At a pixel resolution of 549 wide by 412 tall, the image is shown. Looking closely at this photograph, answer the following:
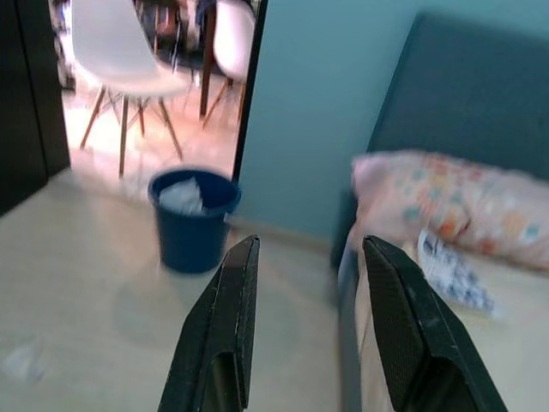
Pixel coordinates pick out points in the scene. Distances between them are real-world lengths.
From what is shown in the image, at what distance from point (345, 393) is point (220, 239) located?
569 millimetres

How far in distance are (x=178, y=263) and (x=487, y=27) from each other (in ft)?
3.63

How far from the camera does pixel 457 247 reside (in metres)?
0.81

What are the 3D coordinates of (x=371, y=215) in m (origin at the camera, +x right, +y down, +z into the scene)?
(0.226, 0.029, 0.823)

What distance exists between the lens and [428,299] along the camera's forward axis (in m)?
0.08

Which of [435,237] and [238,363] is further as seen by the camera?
[435,237]

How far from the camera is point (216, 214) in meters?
1.02

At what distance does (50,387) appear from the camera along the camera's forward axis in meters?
0.80

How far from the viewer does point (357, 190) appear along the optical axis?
976 millimetres

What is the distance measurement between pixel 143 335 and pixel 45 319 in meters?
0.26

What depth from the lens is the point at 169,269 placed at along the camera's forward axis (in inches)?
44.82

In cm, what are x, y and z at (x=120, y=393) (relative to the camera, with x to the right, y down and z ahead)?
(-36.5, 44.8, 81.5)

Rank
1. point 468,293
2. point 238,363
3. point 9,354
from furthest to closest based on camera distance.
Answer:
1. point 9,354
2. point 468,293
3. point 238,363

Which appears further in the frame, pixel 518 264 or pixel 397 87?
pixel 397 87

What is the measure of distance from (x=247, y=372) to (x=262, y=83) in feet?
3.64

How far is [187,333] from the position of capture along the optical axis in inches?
2.94

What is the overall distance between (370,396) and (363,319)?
0.548 ft

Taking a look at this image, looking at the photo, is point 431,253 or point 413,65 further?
point 413,65

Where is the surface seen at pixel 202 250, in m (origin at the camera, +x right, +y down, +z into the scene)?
(-0.230, 0.147, 1.094)

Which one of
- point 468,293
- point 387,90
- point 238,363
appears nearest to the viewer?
point 238,363

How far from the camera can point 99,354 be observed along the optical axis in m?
0.87

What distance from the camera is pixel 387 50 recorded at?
1.00 meters
